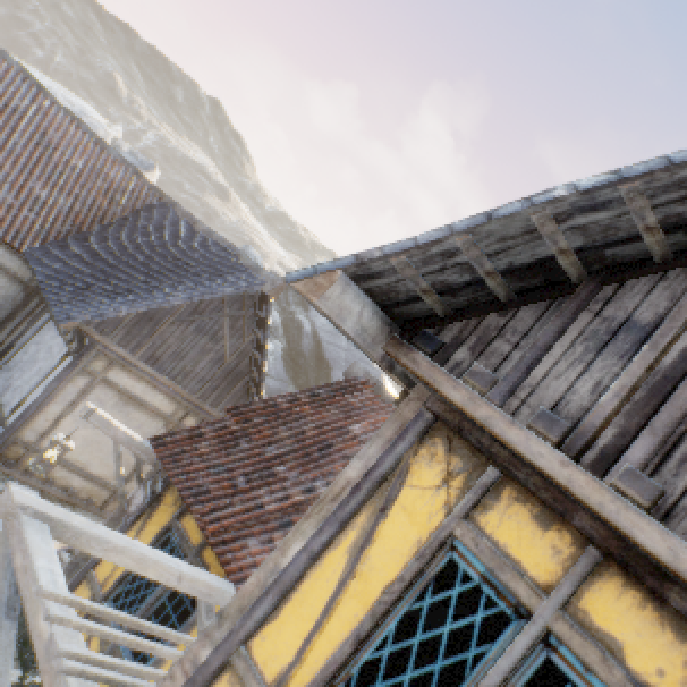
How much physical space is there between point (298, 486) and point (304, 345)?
25.0 metres

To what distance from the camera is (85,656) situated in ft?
18.1

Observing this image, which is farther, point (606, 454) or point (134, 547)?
point (134, 547)

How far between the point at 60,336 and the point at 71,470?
2.73 metres

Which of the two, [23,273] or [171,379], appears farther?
[23,273]

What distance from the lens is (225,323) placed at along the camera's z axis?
52.1 feet

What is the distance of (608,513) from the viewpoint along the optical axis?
309 centimetres

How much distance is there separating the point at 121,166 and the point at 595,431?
19113 mm

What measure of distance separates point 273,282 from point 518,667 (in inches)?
492

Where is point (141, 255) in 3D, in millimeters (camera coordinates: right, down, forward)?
(-4276, -1941, 17220)

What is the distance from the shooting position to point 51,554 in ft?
22.0

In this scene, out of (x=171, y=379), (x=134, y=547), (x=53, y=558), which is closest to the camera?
(x=53, y=558)

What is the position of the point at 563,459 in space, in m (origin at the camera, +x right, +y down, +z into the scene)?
(1.09, 0.57, 3.40)

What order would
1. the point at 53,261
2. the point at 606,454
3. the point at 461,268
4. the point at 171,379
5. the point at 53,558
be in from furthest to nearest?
the point at 53,261 → the point at 171,379 → the point at 53,558 → the point at 461,268 → the point at 606,454

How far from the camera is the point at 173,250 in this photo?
17.3 metres

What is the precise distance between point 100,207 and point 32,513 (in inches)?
544

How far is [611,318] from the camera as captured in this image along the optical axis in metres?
3.75

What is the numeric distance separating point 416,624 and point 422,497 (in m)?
0.73

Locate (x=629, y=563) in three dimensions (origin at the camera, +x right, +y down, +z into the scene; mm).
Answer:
(1331, 1024, 3167)

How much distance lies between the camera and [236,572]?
29.2ft

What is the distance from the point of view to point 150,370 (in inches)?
612

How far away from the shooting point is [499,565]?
11.8ft

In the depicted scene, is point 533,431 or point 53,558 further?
point 53,558
